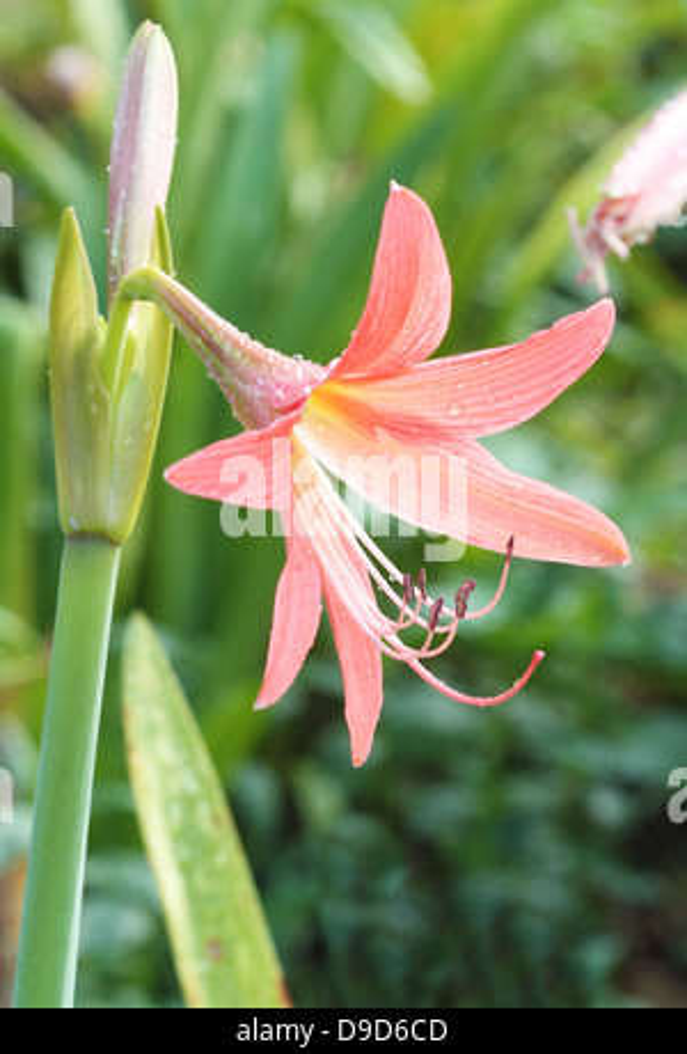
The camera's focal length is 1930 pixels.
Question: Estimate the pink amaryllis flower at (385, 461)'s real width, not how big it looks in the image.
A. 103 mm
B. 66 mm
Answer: A.

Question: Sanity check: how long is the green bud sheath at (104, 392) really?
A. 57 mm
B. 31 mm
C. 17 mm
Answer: A.

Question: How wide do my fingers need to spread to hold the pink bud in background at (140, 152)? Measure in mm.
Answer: 10 mm

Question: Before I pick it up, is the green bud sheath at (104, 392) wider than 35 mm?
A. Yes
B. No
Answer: B.

